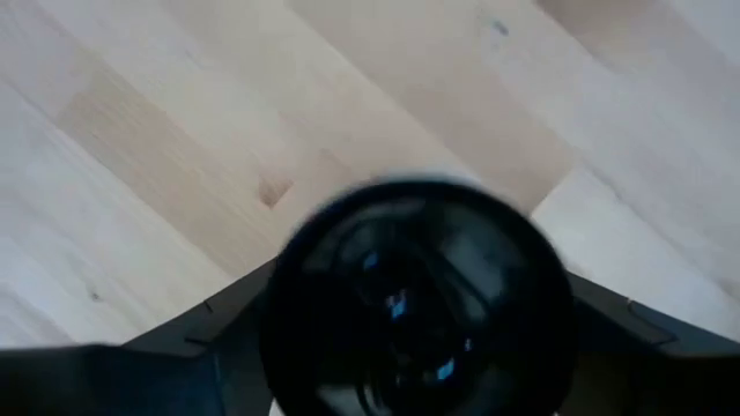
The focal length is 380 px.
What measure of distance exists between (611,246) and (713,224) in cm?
5.9

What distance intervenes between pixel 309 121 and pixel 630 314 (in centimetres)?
18.6

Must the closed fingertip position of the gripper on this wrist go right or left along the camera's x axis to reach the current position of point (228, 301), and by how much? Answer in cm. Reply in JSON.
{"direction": "left", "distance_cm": 3.9}

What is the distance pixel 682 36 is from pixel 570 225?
0.400 ft

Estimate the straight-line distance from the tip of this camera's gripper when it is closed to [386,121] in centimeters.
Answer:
12.7

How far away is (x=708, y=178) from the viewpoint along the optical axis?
0.213 m

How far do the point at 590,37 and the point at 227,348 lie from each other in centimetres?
24.0

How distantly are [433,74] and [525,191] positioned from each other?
0.086m

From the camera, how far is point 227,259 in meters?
0.225

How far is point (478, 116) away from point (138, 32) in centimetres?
20.3

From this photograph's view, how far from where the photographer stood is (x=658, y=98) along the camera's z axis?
212mm

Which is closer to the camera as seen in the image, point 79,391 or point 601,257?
point 79,391

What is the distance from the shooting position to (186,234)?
0.736 feet

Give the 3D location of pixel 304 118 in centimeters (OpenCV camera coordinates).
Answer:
(-3.9, -5.1, 21.8)

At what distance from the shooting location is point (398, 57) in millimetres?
214

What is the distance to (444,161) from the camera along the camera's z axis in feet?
0.713

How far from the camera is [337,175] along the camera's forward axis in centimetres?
22.0

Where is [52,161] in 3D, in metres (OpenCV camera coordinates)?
(-0.192, -0.028, 0.224)

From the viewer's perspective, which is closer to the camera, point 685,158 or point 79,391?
point 79,391

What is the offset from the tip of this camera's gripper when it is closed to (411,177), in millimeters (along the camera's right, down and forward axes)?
(12, -36, 109)

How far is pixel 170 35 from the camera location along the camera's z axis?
0.217 meters

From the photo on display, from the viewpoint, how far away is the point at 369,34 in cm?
21.4

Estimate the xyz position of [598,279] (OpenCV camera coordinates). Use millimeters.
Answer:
(133, 42, 219)

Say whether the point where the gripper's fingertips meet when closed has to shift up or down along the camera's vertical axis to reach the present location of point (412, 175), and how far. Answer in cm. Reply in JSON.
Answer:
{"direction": "up", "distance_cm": 3.7}
